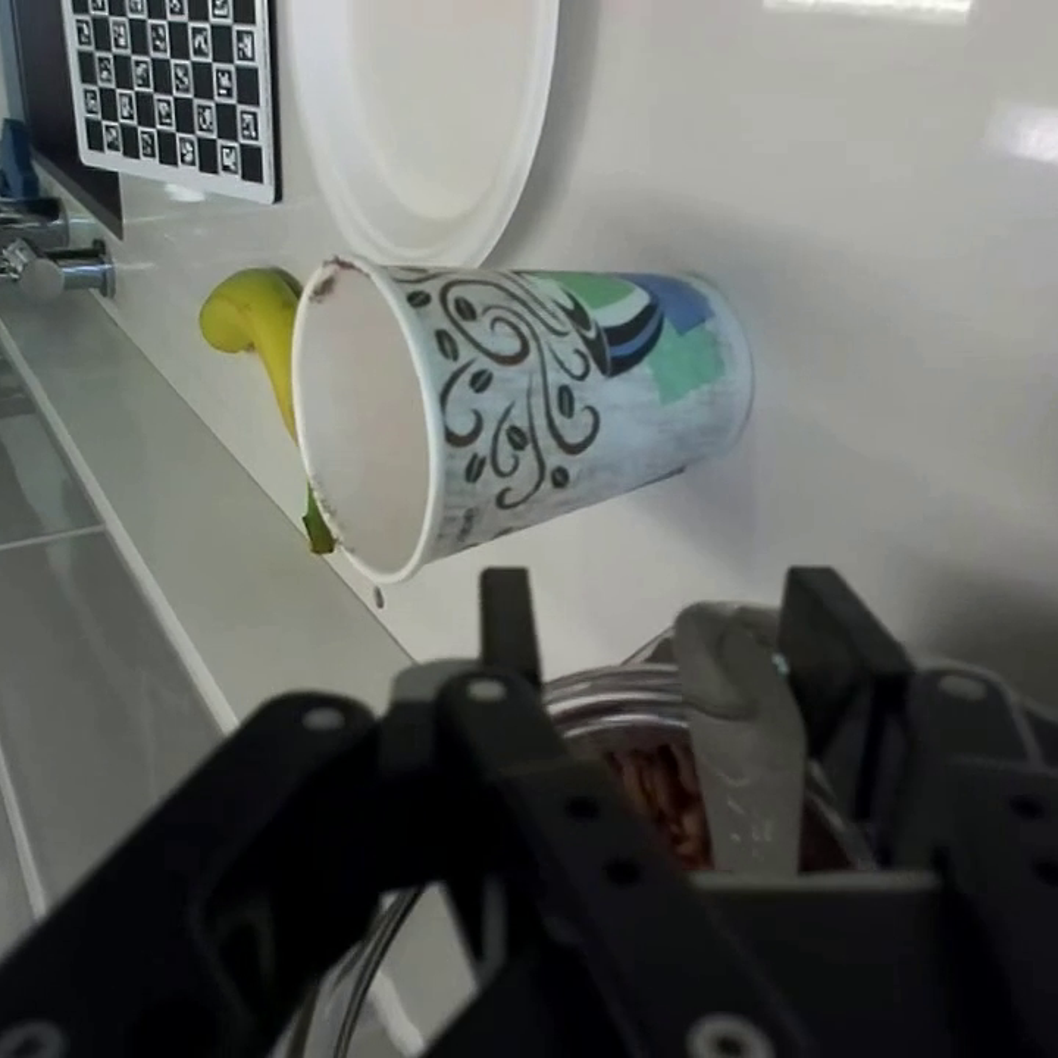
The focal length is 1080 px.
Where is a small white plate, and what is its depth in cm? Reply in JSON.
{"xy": [423, 75], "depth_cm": 43.8}
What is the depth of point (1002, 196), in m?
0.238
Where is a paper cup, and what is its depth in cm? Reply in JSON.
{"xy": [509, 394], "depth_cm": 25.7}
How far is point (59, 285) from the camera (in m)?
0.942
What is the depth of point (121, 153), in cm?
66.6
